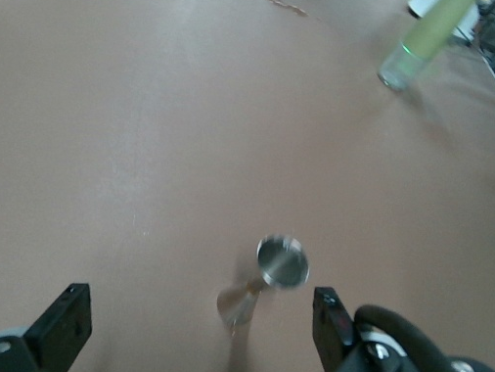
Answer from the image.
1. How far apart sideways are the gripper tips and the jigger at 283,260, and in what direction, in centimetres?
right: 6.0 cm
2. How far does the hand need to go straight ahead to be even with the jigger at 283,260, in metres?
0.166 m
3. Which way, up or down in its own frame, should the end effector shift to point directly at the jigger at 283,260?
down
